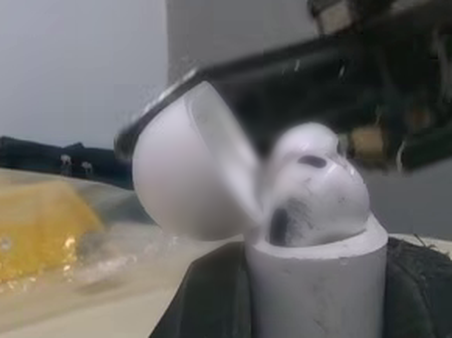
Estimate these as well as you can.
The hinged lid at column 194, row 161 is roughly 2 centimetres across.
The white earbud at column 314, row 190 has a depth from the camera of 8 centimetres.
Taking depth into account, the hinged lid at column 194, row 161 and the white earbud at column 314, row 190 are 2 centimetres apart.
